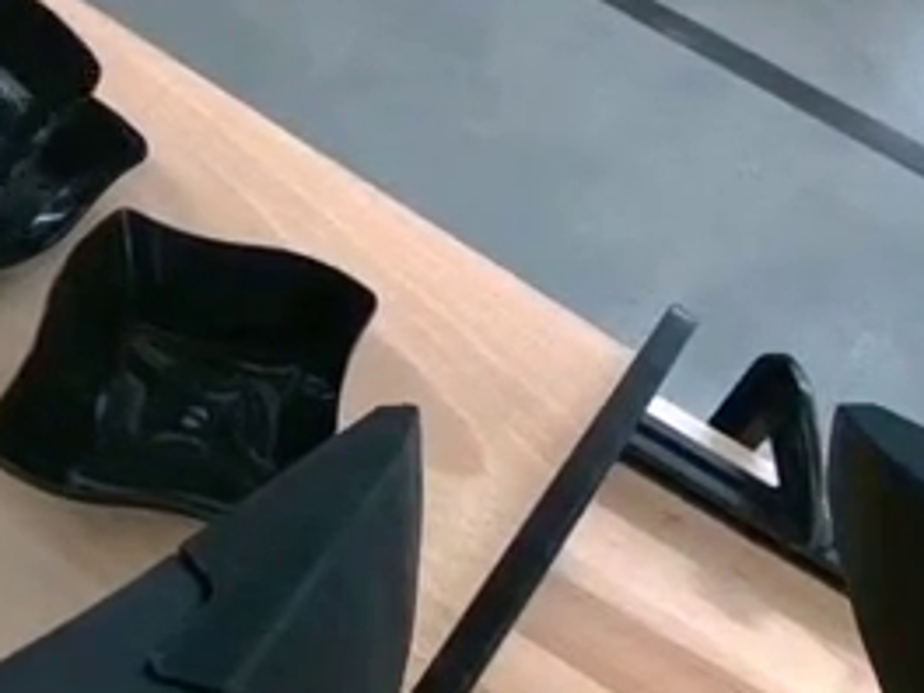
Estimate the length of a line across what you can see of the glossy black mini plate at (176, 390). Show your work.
Actual size ~ 8.1 cm
Opposite edges: (133, 500), (219, 241)
Size in pixels = sqrt((219 - 133)**2 + (500 - 241)**2) = 273 px
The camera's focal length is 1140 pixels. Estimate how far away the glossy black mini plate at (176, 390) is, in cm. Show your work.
Distance = focal length * actual size / size in pixels = 1140 * 8.1 / 273 = 33.8 cm
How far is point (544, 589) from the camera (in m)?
0.497
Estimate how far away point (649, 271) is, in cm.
171.5
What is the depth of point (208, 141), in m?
0.407
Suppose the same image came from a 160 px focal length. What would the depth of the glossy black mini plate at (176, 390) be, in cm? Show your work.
Distance = focal length * actual size / size in pixels = 160 * 8.1 / 273 = 4.7 cm
